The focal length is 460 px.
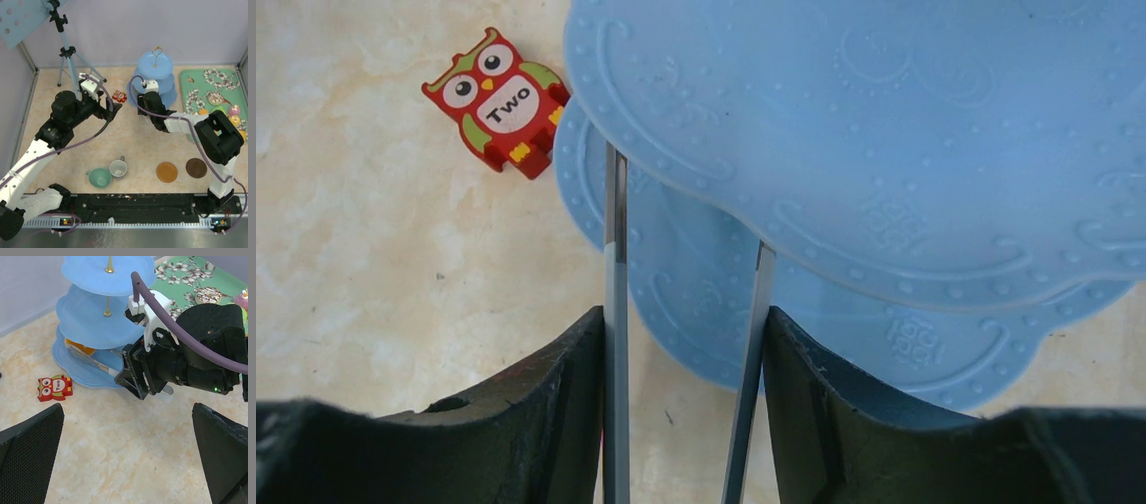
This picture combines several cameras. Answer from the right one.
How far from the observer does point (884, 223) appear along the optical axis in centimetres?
9.7

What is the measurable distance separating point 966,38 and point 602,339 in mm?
126

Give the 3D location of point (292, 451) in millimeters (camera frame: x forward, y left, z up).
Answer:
(34, 31, -15)

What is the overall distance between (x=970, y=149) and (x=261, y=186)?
0.320 meters

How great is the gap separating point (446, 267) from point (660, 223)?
107 mm

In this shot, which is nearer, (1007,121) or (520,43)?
(1007,121)

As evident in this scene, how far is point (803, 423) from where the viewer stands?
101mm

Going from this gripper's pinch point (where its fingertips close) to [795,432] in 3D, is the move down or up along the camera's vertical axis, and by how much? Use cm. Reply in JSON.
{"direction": "down", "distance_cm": 2.1}

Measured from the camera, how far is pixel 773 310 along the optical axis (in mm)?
144

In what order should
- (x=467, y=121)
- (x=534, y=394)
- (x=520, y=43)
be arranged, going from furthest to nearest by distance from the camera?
1. (x=520, y=43)
2. (x=467, y=121)
3. (x=534, y=394)

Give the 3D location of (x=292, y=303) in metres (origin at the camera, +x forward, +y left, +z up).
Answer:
(0.219, 0.200, -0.024)

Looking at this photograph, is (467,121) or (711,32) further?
(467,121)

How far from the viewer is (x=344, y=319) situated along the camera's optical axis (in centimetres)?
21.6

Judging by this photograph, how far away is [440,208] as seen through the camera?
226 millimetres

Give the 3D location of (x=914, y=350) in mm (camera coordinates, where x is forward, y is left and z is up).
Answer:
(188, -89, -40)

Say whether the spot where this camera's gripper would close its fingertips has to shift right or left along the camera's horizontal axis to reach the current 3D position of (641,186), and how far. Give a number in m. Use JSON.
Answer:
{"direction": "left", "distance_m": 0.025}

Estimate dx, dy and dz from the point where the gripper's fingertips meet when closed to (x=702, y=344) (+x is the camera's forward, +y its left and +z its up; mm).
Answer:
(40, -4, -16)

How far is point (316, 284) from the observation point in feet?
0.724

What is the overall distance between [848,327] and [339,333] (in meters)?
0.237

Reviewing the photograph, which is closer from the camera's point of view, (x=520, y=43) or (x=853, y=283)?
(x=853, y=283)

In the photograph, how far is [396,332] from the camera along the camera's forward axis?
21.3 centimetres

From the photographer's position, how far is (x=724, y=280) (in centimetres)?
20.4

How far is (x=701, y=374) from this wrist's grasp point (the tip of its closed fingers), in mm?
41

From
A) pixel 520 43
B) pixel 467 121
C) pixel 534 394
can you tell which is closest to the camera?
pixel 534 394

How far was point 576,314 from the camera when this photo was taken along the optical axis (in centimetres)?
21.0

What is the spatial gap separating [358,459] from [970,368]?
0.648 ft

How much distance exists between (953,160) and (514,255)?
189 millimetres
